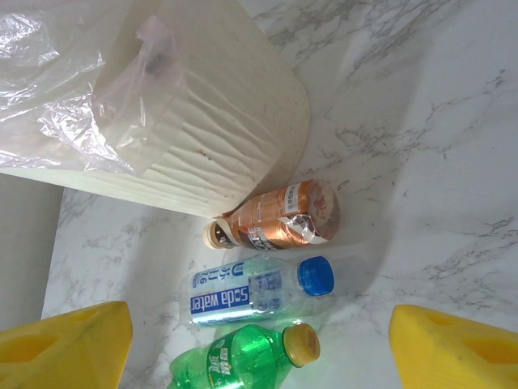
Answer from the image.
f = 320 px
To be in the horizontal centre of the wrist-camera image, the thin plastic liner located at (97, 88) would need to be nudged to the right.
With respect to the thin plastic liner located at (97, 88), the green bottle located at (243, 356) is positioned to the right in the frame.
The horizontal direction the copper-brown bottle located at (279, 215) must move in the image to reach the thin plastic liner located at (97, 88) is left.
In terms of distance from the viewer, the green bottle located at (243, 356) is, compared with the thin plastic liner located at (97, 88), farther.
The answer for where the copper-brown bottle located at (279, 215) is vertically in the image relative to the green bottle located at (243, 356) is up.
the depth move for the copper-brown bottle located at (279, 215) to reach the thin plastic liner located at (97, 88), relative to the camera, is closer
